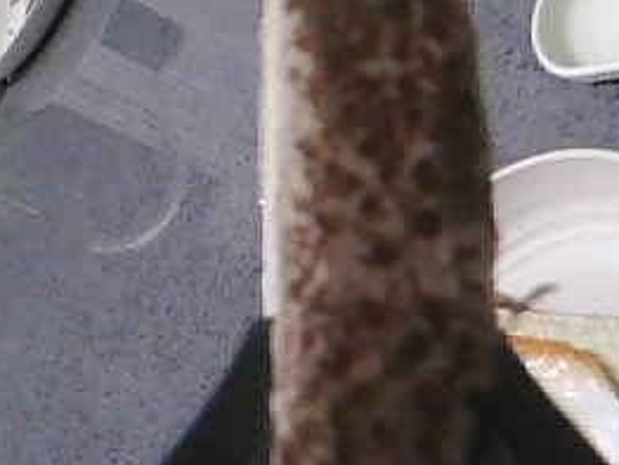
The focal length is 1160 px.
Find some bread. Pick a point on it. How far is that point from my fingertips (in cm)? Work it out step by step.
Where the fingertips would meet: pixel (388, 400), depth ≈ 11.7 cm
Bread: pixel (374, 253), depth ≈ 9.0 cm
Ahead = object depth - fingertip depth = 9.0 - 11.7 = -2.7 cm
Right of the fingertips ≈ -0.2 cm
Down from the fingertips ≈ -1.9 cm
Total distance = √(ahead² + right² + down²) = √((-2.7)² + (-0.2)² + (-1.9)²) = 3.3 cm
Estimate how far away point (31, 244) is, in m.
0.837
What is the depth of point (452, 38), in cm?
10.0
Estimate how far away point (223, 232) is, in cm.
59.3
